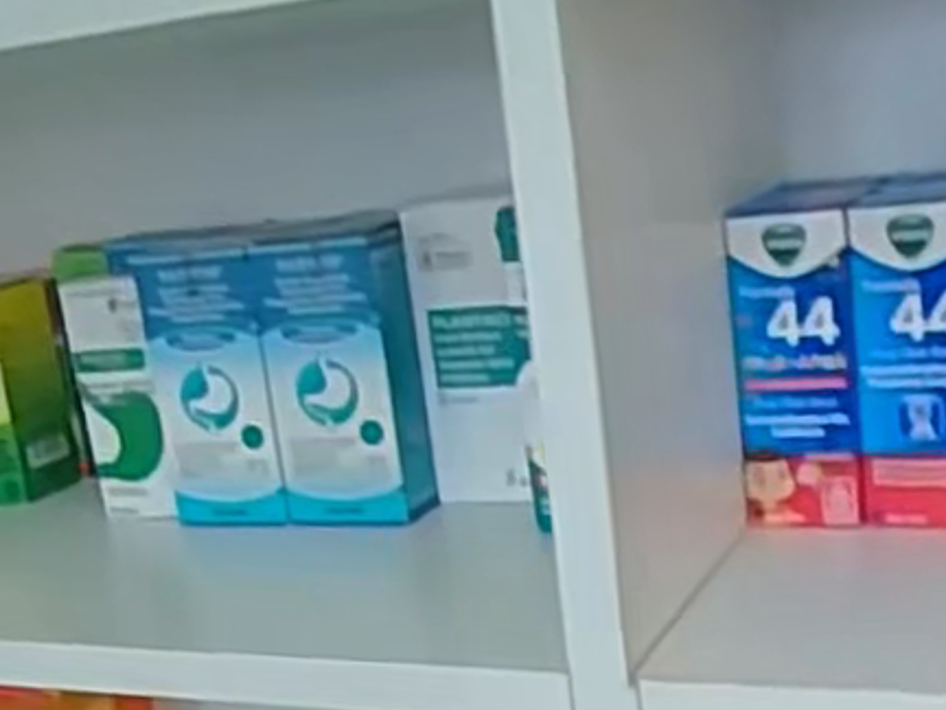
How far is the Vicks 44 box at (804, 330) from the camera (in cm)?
55.1
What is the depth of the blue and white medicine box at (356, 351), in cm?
62.1
